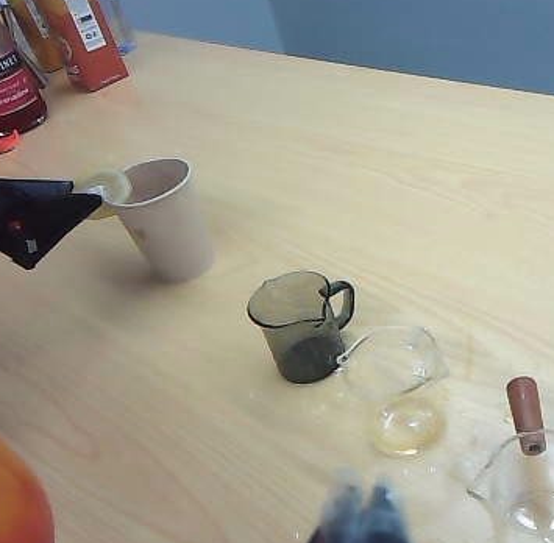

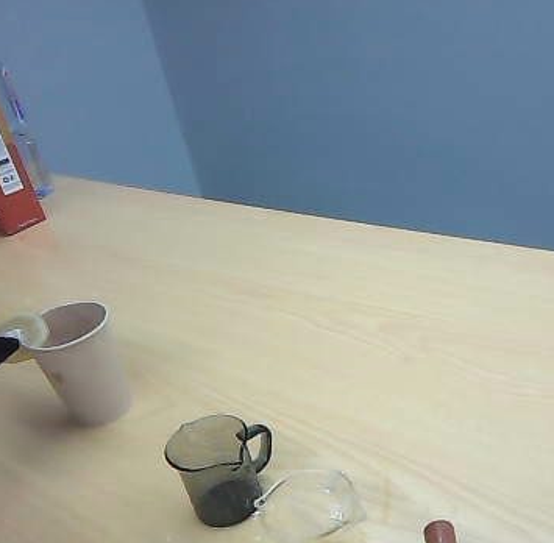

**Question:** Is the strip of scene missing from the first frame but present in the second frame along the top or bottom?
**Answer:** top

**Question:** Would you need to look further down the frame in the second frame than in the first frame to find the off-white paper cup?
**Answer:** yes

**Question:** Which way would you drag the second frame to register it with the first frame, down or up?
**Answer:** up

